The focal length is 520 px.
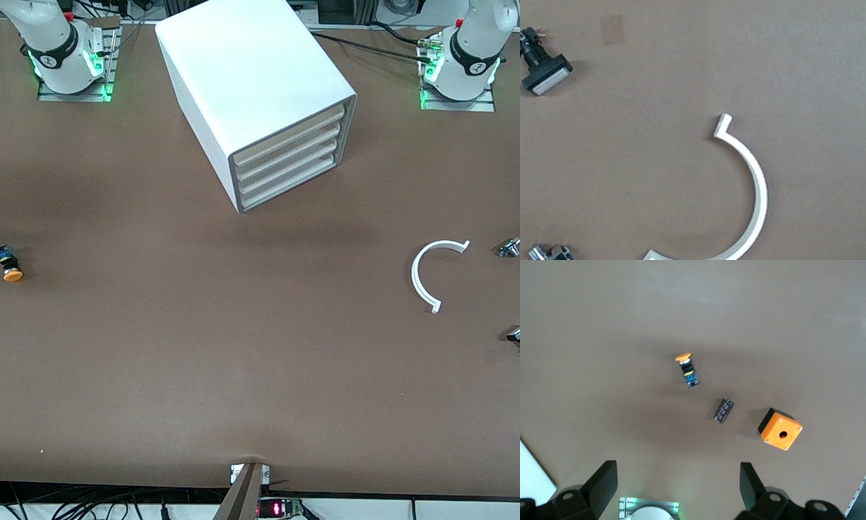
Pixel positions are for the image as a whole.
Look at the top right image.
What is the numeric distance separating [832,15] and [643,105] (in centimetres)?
21.8

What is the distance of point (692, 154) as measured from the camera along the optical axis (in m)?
0.561

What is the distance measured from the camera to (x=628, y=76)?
1.810ft

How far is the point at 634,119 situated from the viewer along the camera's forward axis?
1.814ft

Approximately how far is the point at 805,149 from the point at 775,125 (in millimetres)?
42

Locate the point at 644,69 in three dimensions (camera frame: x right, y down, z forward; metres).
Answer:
(-0.052, -0.062, 0.554)

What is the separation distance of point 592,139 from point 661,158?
7.7cm

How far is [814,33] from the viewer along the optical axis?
573 millimetres

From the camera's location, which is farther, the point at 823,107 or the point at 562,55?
the point at 823,107

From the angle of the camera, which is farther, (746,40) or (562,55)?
(746,40)

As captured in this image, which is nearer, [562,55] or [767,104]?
[562,55]

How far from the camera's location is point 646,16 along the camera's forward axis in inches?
21.78

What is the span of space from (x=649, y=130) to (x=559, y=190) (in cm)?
11.7

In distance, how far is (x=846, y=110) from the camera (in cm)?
57.8

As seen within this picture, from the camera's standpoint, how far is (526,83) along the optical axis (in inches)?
20.25

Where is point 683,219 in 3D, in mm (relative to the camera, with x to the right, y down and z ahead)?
(-11, 98, 560)

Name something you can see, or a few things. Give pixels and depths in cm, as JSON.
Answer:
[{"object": "pale cap", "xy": [541, 67], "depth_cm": 51.7}, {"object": "white curved plastic strip", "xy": [761, 200], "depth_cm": 55.6}]

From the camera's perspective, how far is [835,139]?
0.578 meters
